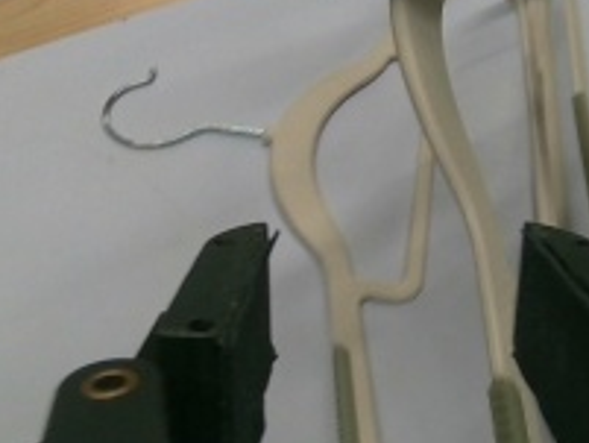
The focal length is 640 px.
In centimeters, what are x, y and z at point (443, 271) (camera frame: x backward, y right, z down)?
(-24.0, 5.7, 1.9)

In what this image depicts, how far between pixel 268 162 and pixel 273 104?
0.128 ft

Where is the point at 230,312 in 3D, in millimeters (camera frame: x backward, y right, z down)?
(-79, -8, 11)

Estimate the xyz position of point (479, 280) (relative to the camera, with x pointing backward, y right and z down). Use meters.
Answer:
(-0.232, 0.069, 0.022)

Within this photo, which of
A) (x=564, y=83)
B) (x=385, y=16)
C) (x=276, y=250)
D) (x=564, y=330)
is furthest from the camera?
(x=385, y=16)

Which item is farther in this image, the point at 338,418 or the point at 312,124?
the point at 312,124

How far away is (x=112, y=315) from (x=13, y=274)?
4.3 centimetres

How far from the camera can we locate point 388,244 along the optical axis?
0.816 feet

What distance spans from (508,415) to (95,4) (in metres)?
0.335

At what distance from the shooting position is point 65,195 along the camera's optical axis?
0.872ft

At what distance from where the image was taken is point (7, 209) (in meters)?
0.260

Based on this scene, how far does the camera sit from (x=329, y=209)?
261 mm

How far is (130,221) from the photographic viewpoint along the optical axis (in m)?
0.257

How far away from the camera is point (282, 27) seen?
13.59 inches

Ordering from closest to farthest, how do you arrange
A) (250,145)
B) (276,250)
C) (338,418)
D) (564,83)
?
(338,418)
(276,250)
(250,145)
(564,83)

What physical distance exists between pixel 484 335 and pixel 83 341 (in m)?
0.140

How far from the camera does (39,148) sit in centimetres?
28.4

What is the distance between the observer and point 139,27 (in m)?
0.343

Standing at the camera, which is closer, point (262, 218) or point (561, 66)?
point (262, 218)

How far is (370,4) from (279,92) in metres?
0.093

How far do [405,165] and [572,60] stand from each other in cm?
12.6

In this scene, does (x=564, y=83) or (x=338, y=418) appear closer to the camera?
(x=338, y=418)

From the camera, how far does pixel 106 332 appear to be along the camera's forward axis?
0.223m
